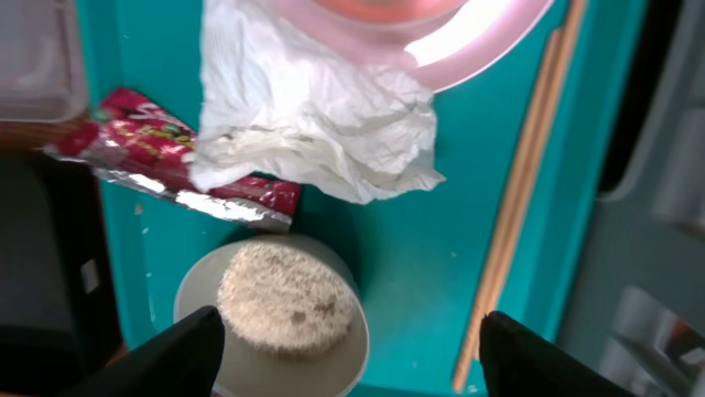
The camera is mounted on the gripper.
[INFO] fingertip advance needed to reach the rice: 11.1cm
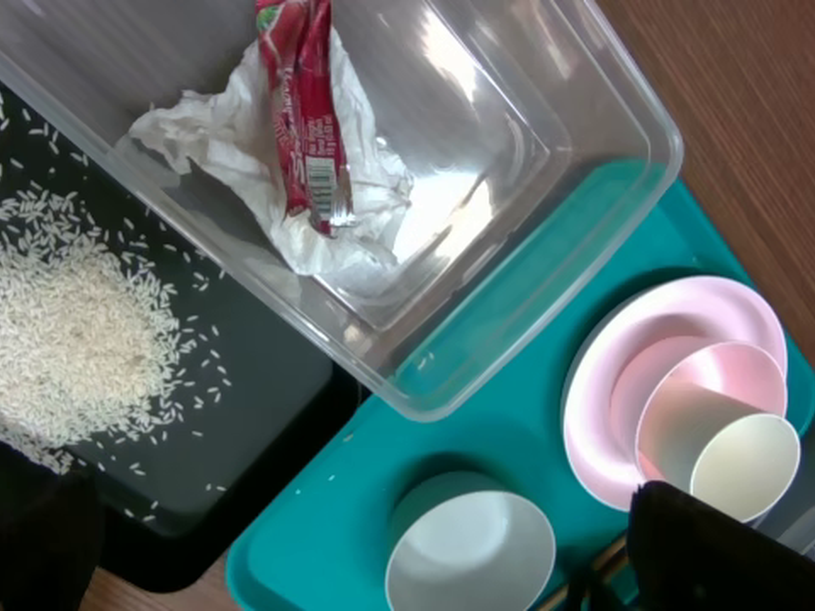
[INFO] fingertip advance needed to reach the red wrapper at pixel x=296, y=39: 22.6cm
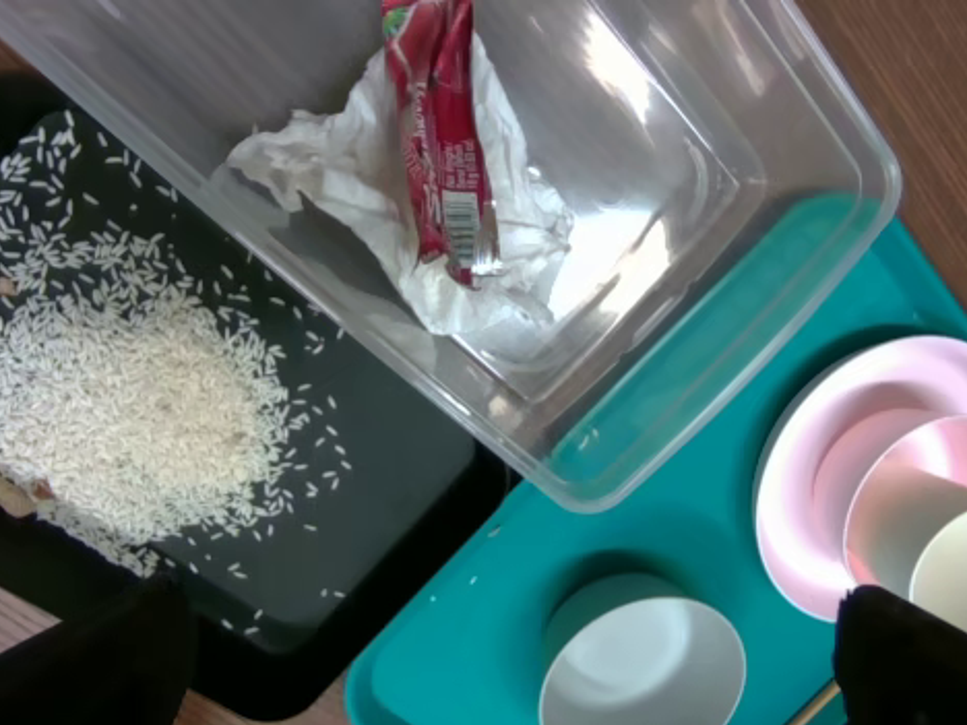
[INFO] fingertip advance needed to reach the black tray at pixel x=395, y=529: 21.7cm
